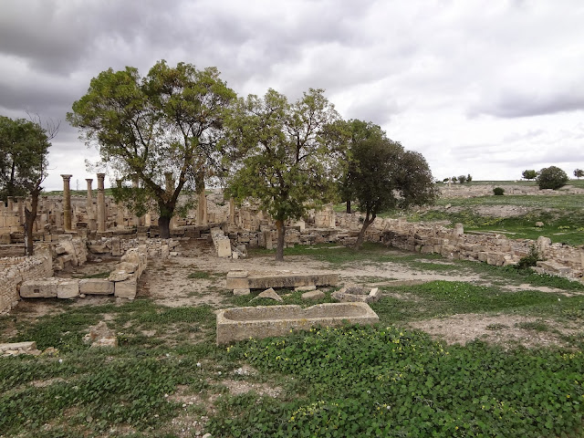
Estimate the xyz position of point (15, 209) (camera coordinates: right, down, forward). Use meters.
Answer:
(-20.94, -0.72, 28.83)

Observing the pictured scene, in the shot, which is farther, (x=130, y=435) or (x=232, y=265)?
(x=232, y=265)

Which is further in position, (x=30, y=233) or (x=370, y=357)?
(x=30, y=233)

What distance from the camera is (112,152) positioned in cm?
2269

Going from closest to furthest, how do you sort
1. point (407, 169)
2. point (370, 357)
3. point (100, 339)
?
1. point (370, 357)
2. point (100, 339)
3. point (407, 169)

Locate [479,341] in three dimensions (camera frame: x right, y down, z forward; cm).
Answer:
(357, 234, 726)

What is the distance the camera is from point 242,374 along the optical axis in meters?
6.54

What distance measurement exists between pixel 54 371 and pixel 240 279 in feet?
23.7

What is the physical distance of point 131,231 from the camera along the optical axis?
91.2ft

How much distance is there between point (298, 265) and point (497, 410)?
14.9m

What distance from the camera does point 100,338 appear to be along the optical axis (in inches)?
336

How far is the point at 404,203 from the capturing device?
24.1m

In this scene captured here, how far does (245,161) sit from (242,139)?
3.58 feet

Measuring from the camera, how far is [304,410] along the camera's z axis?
17.2 ft

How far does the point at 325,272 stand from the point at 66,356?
29.1ft

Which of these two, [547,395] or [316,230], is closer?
[547,395]

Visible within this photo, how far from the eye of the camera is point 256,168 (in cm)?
1886

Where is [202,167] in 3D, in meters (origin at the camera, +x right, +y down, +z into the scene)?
(-5.83, -3.34, 24.72)

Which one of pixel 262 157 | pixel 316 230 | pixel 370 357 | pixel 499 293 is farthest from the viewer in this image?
pixel 316 230

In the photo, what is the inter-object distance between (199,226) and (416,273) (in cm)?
1769

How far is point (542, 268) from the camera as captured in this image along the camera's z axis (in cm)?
1609

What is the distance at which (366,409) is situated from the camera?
205 inches

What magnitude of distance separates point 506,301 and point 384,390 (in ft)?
27.0
